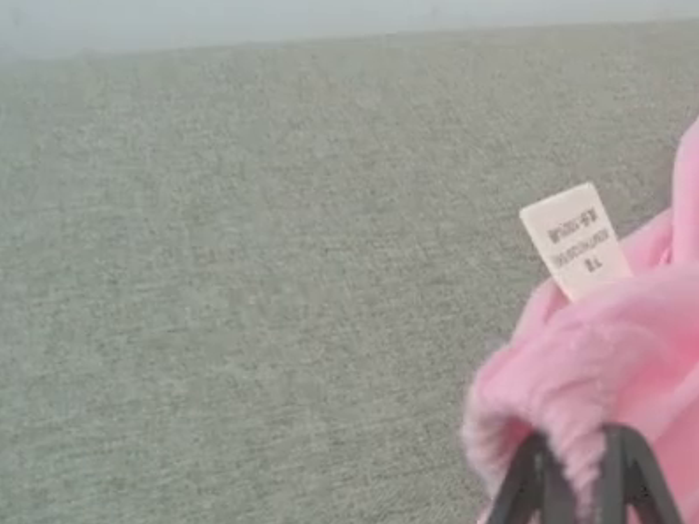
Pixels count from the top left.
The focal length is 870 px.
[request] Looking at this photo, what's the depth of the spot at [20, 294] (centimeters)? Leave out the unit.
[reply] 23.1
[request] Estimate, in the real 3D scene, the distance from the spot at [20, 294] to the spot at [55, 125]. [centimeters] Leave out the unit.
[reply] 8.5
[request] What's the z-distance of the spot at [382, 268] from the camera (centimeters)? Leave out the unit.
[reply] 22.7
[request] So how far is the spot at [55, 494] from the spot at [382, 268] (centimeters)? Leave out the unit.
[reply] 8.7
[request] Which of the spot at [338, 315] and the spot at [90, 9] is the camera farther from?
[reply] spot at [90, 9]
[request] Which has the larger depth value, the spot at [55, 125] or the spot at [456, 342]?
[reply] spot at [55, 125]
[request] Range to the spot at [55, 494] (centimeters)? Leave out the unit.
[reply] 18.4
